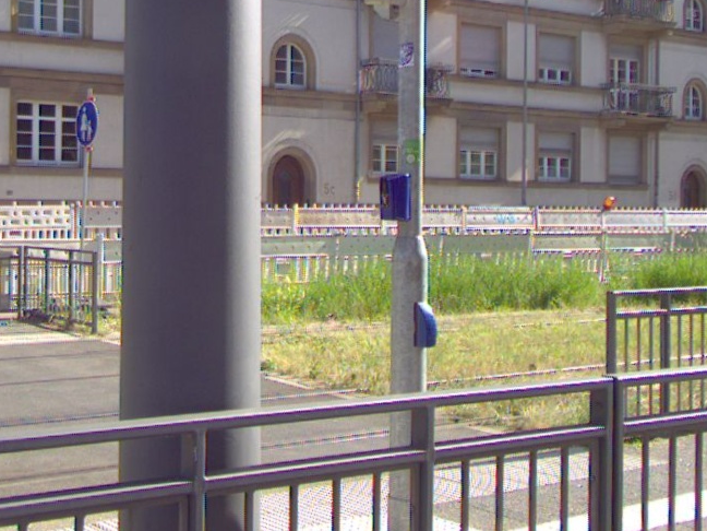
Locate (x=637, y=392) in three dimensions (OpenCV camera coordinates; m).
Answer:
(2.12, 0.93, 8.93)

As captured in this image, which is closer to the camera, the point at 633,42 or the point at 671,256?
the point at 671,256

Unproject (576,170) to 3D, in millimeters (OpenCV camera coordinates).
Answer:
(7473, -3178, 39082)

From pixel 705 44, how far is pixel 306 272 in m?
32.1

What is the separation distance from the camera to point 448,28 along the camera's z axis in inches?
1371

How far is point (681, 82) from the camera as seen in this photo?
141 feet

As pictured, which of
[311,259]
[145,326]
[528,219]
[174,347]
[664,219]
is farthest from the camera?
[664,219]

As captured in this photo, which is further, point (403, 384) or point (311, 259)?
point (311, 259)

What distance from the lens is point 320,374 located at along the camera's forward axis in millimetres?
9678

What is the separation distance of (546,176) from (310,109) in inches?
404

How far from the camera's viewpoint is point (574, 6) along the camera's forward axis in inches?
1519

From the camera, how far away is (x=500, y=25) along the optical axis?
36284mm

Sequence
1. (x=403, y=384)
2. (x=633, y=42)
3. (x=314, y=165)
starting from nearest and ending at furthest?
(x=403, y=384) → (x=314, y=165) → (x=633, y=42)

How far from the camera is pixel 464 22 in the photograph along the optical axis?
117 feet

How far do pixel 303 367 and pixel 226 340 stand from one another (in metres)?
1.77

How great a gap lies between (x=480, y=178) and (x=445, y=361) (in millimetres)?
25799

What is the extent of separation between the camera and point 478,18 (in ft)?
118

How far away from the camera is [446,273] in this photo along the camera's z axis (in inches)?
674

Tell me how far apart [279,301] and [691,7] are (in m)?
32.9

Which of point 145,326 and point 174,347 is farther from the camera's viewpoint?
point 145,326

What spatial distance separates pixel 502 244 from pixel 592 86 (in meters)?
20.8

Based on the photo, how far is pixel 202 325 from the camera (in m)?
12.7

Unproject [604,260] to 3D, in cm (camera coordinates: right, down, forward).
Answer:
(455, -12, 2137)
